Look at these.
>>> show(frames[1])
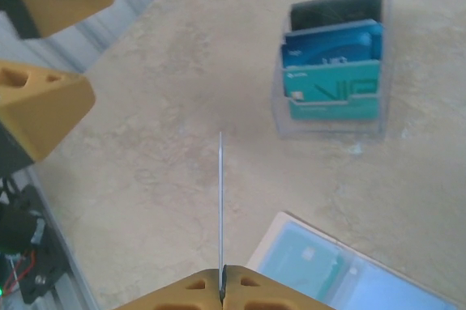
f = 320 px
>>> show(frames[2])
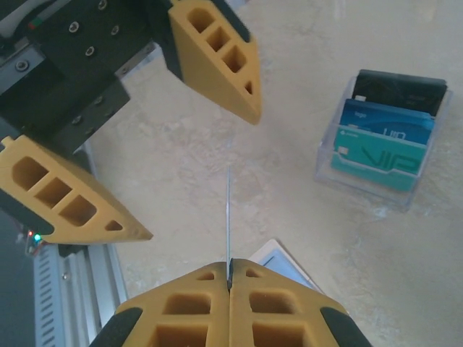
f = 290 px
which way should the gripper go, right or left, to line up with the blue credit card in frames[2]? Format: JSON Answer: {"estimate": "right"}
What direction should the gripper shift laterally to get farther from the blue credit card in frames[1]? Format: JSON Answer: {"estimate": "left"}
